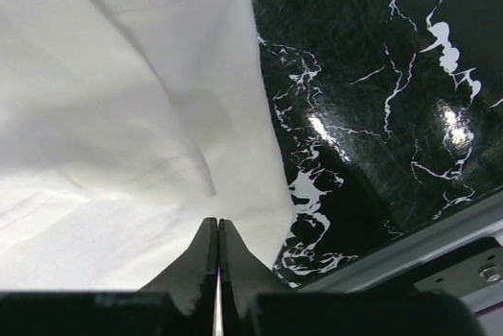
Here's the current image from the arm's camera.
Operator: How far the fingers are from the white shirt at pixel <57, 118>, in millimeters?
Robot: Approximately 78 mm.
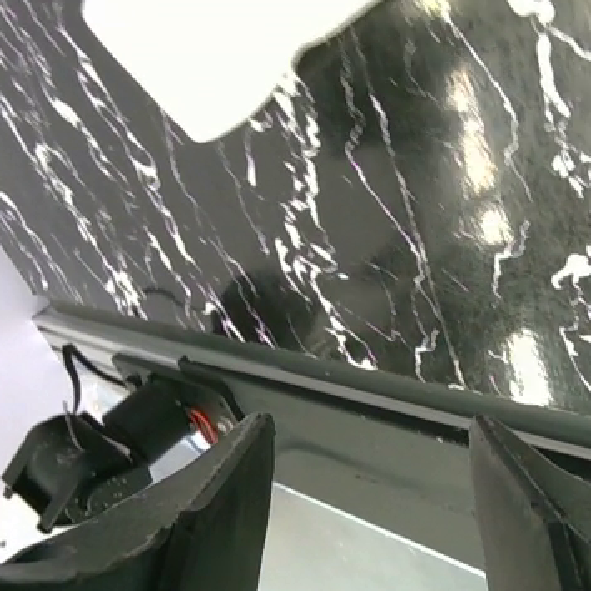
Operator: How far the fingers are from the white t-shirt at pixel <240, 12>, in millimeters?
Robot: Approximately 170 mm.
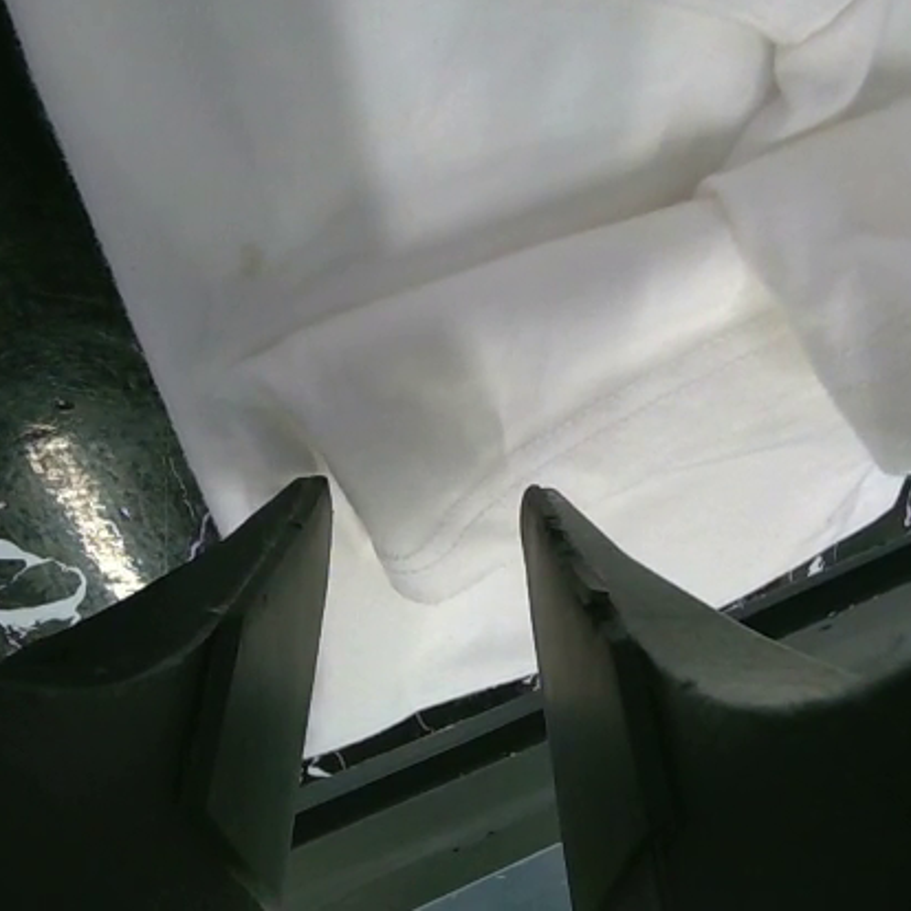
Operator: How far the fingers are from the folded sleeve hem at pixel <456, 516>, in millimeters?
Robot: Approximately 11 mm.
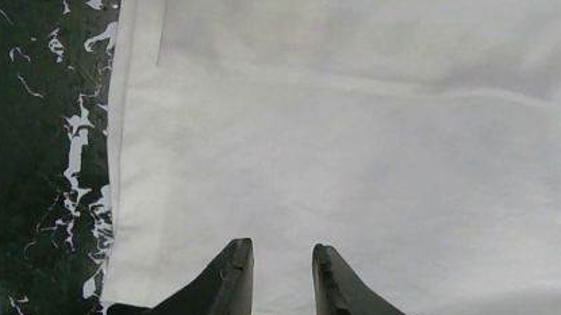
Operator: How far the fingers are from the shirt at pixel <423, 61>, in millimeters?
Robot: Approximately 111 mm.
